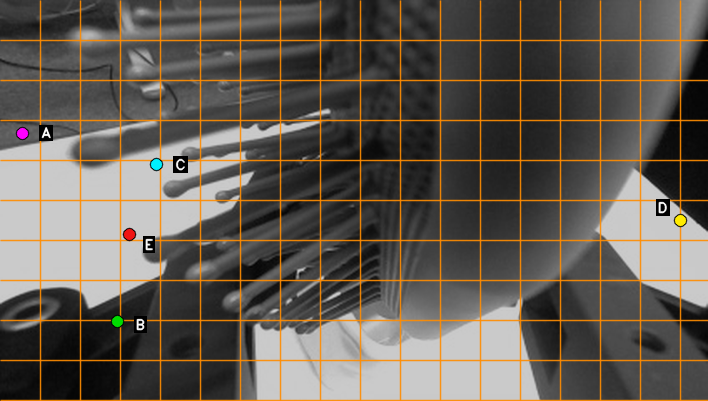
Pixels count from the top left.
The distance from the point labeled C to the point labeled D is 54.3 cm.
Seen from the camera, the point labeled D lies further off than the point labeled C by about 8.1 cm.
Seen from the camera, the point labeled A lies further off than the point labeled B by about 97.8 cm.
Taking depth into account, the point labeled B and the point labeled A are 136.0 cm apart.
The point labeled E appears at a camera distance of 26.1 cm.
